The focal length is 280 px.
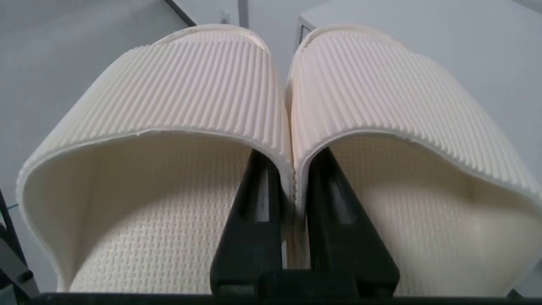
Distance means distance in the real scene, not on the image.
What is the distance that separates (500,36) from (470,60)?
8.6cm

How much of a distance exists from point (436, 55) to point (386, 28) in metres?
0.080

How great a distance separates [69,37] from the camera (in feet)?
5.662

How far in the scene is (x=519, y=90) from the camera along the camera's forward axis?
0.339 meters

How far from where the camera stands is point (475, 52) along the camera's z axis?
0.378 metres

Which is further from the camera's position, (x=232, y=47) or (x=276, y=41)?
(x=276, y=41)

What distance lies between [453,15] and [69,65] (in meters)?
1.887

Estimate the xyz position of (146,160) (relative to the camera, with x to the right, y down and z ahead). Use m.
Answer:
(-0.058, 0.005, 0.132)

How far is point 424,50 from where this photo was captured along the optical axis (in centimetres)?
37.6

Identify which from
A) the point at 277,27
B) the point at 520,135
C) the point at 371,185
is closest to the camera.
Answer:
the point at 371,185

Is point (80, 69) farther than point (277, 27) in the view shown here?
Yes

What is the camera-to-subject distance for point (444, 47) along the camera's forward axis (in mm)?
382

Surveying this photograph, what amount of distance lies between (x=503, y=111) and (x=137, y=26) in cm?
195.3

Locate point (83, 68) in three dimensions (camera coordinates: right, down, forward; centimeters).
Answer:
(-106.5, -47.8, 159.2)

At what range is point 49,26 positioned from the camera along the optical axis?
1.787m

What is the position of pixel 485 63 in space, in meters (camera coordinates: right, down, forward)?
(0.291, -0.117, 0.366)

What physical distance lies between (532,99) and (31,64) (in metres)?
2.185

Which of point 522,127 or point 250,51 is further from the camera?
point 522,127

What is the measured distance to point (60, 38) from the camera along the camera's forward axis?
1.726 meters

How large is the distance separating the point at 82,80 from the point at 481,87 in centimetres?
179.6

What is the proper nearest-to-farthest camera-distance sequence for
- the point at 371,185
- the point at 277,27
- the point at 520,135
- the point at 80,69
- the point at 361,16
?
the point at 371,185 < the point at 520,135 < the point at 361,16 < the point at 277,27 < the point at 80,69

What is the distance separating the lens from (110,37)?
1709 mm

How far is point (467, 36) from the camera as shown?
397mm
